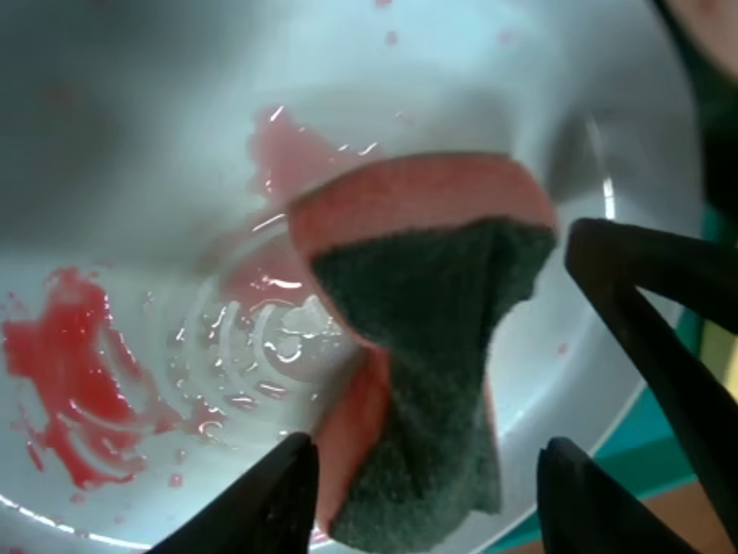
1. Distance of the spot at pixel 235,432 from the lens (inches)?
Around 5.4 inches.
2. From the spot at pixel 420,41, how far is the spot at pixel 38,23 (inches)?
Around 2.4 inches.
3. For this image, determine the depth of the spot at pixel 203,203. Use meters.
It's roughly 0.106 meters from the lens.
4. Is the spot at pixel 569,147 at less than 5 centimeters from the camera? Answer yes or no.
no
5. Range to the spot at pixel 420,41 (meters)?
The camera is 0.101 meters from the spot at pixel 420,41.
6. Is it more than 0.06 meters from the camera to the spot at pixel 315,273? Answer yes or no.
yes
